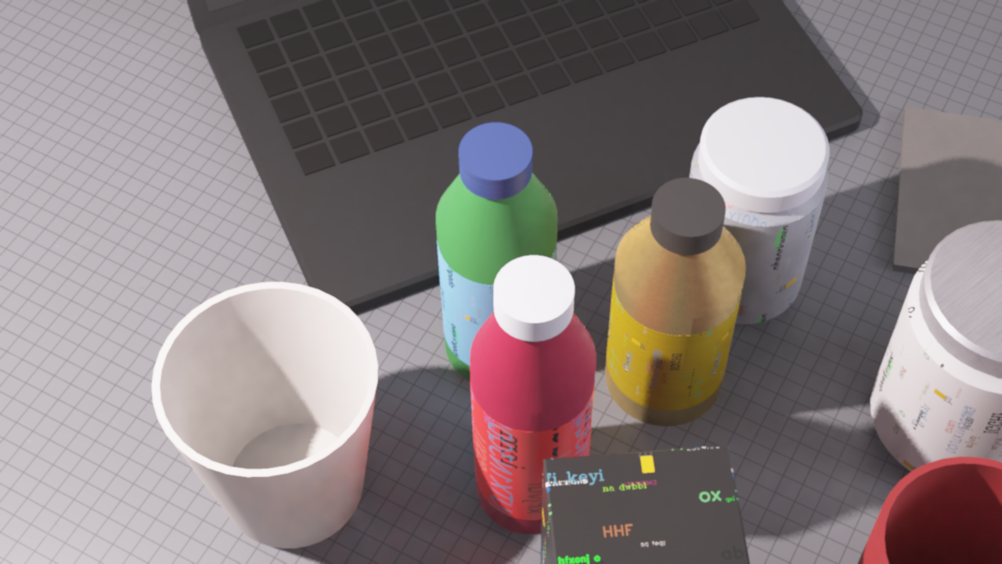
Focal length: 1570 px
d(the bottle @ (528, 389), the cup @ (272, 407)) (mm): 164
range to the cup @ (272, 407) (mm): 721
depth to the jar @ (766, 194) (mm): 679
depth reading for point (268, 505) (mm): 647
point (339, 542) camera range (mm): 703
